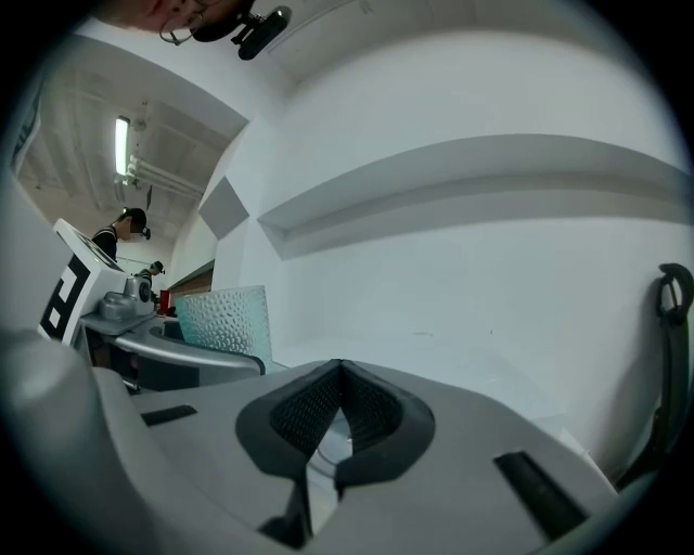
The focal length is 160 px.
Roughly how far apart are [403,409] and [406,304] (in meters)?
0.404

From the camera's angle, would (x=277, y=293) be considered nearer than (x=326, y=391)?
No

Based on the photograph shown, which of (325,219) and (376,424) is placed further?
(325,219)

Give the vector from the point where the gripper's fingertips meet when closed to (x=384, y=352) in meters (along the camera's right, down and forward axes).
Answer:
(0.112, 0.162, 0.328)

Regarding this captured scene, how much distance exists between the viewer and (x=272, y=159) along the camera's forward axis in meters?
0.653

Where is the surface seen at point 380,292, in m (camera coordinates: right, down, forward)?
(0.096, 0.045, 0.474)

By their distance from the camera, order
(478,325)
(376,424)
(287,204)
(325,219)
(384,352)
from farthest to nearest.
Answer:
(325,219) → (287,204) → (384,352) → (478,325) → (376,424)

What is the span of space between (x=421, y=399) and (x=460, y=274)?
1.349 feet

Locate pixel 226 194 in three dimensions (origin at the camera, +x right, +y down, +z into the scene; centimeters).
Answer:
(-51.8, -35.3, 56.3)

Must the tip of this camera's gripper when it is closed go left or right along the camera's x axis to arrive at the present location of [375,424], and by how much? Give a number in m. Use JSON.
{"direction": "right", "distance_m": 0.021}

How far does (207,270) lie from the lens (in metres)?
1.223

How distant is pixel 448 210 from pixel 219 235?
1.058 meters

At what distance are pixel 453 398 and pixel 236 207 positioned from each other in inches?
32.67

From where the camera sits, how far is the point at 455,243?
38.8 centimetres

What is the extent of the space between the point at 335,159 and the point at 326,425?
1.894ft

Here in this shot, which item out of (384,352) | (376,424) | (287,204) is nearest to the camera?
(376,424)

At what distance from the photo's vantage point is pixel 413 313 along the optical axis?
416 millimetres

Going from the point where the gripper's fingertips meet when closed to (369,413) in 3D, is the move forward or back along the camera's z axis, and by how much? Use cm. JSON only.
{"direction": "back", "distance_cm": 3.4}

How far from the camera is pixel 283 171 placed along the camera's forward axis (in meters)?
0.575

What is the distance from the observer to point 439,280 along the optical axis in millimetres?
397

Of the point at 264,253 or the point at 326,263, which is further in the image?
the point at 264,253

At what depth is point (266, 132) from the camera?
65.0 cm

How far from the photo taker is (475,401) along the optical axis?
0.159 feet

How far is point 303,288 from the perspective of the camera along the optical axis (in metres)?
0.629

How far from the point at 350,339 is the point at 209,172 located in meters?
3.050

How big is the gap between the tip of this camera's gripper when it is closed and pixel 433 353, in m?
0.378

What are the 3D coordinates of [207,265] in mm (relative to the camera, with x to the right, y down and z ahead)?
(-1111, -96, 1071)
